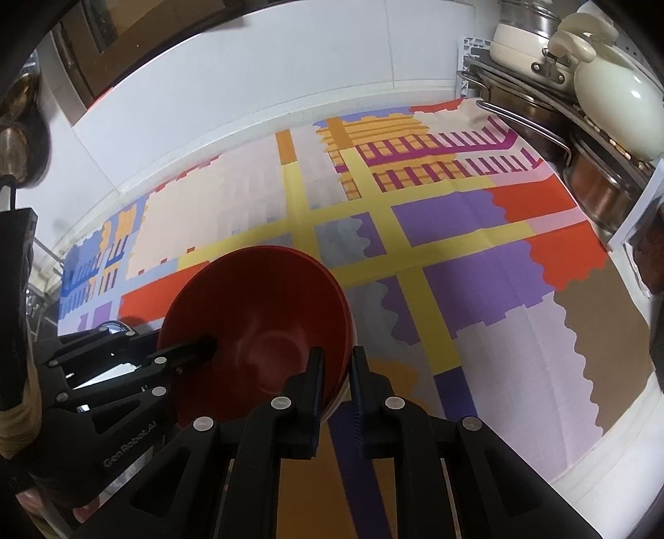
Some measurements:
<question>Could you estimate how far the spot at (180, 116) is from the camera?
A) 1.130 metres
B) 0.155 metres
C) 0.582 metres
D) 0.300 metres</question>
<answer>D) 0.300 metres</answer>
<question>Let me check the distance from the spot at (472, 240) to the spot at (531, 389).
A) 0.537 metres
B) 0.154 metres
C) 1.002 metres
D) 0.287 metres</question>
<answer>B) 0.154 metres</answer>
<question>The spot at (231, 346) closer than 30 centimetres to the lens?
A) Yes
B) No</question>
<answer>A) Yes</answer>
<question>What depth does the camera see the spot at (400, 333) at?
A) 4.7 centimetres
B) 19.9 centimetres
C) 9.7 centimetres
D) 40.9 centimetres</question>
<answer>B) 19.9 centimetres</answer>
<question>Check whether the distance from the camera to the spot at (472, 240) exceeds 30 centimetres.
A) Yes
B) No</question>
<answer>B) No</answer>
